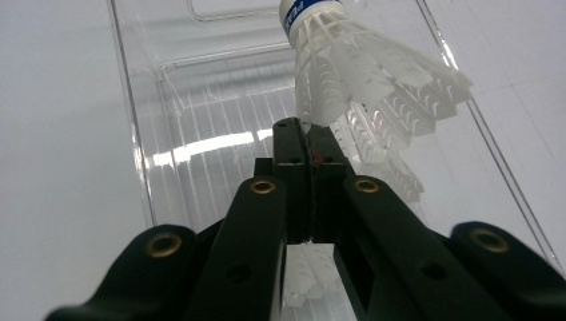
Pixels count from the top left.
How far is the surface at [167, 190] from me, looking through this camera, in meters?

0.182 meters

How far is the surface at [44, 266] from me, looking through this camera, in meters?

0.160 meters

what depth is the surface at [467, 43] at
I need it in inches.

9.9 inches

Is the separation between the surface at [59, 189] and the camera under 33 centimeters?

yes

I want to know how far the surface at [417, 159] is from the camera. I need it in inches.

8.3 inches

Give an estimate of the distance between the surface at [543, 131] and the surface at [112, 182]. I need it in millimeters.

325 millimeters

